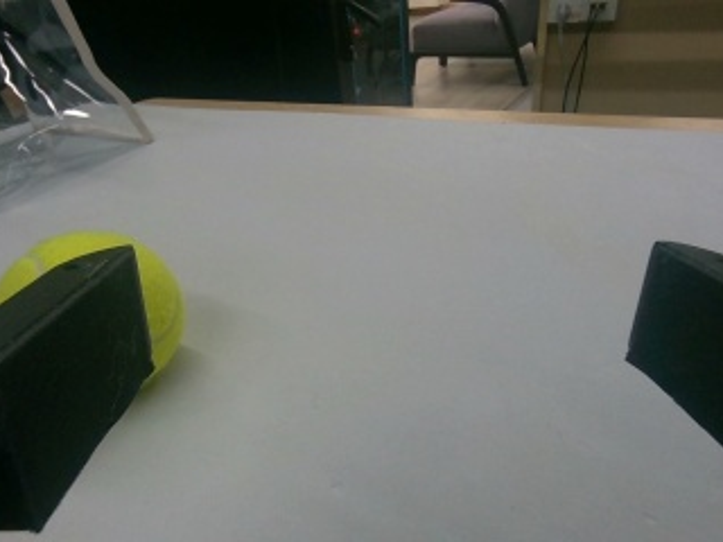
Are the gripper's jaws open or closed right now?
The gripper is open, with a wide gap between its two jaws.
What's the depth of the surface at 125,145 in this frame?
Somewhere near 499 mm.
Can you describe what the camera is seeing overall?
The view looks across a pale tabletop, with two dark gripper jaws at the left and right edges. A round, bright yellow-green object sits partly behind the left jaw, and some clear plastic is at the upper left. Beyond the table there is part of a grey chair and some cables by a wall.
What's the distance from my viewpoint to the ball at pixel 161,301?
Looks like 180 mm.
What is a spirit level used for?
A spirit level is used to check whether a surface is perfectly horizontal or vertical.
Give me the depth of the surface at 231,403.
About 189 mm.
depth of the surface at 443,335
Somewhere near 209 mm.
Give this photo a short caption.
Tennis ball beside an open gripper
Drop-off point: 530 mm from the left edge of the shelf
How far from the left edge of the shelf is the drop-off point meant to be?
The drop-off point is given as 530 mm from the left edge of the shelf.
